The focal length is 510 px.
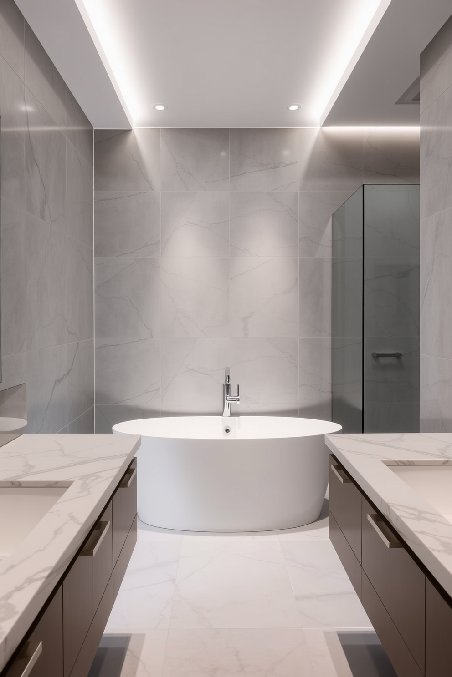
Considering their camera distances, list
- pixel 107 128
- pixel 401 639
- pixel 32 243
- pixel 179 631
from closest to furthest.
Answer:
1. pixel 401 639
2. pixel 179 631
3. pixel 32 243
4. pixel 107 128

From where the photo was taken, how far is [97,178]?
151 inches

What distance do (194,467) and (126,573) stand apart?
0.66 meters

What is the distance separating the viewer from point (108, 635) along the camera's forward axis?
6.61 feet

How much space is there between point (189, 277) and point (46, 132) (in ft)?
4.91

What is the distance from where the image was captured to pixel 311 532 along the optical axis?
117 inches

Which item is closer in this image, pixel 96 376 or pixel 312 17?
pixel 312 17

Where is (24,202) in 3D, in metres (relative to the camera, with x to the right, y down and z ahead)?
(-0.92, -0.62, 2.33)

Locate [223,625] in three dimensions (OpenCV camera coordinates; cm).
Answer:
(-1, 117, 207)

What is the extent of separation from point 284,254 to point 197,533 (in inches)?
81.5

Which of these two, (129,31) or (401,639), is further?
(129,31)

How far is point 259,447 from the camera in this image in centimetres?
292

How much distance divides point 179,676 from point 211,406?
220 cm

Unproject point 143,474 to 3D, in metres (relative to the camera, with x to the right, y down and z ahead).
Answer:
(-0.49, 0.81, 3.02)

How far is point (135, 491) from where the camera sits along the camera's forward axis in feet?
5.93

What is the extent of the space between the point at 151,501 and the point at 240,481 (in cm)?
56

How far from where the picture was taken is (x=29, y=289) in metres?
2.44

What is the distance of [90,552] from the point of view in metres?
1.13

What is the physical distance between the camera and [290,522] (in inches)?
119

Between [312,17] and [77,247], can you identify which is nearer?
[312,17]

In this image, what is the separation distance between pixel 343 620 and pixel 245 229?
266 centimetres

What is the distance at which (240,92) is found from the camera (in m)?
3.28

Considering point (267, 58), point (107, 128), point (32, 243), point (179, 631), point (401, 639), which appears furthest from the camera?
point (107, 128)
